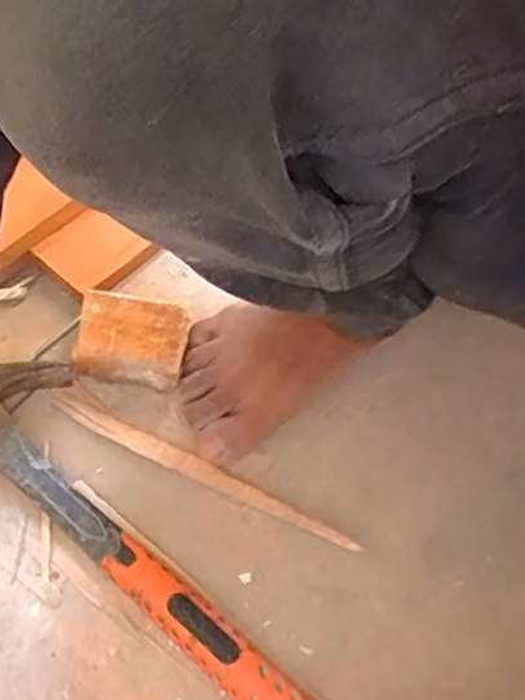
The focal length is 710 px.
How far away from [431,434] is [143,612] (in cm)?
22.5

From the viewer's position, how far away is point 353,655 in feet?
1.37

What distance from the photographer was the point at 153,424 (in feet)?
1.57

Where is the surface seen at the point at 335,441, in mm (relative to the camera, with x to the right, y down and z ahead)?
(47, 62, 485)

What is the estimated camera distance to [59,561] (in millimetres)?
413

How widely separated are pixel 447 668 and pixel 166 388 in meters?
0.24

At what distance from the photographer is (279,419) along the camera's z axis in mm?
468

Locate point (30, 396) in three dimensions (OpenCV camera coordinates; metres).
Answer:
(-0.158, 0.032, 0.466)

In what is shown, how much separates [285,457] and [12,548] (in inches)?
7.23

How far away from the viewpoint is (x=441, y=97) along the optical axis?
171 mm

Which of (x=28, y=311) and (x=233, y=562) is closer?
(x=233, y=562)

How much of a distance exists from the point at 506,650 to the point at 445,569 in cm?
5.6

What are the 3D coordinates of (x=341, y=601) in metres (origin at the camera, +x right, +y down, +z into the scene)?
(0.047, 0.153, 0.434)

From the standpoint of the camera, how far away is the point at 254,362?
1.558 ft

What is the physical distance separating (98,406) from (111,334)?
0.05 metres

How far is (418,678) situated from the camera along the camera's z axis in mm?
420

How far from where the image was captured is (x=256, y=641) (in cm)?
41.3

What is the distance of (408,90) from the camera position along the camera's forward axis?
163 millimetres

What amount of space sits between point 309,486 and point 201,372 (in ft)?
0.34
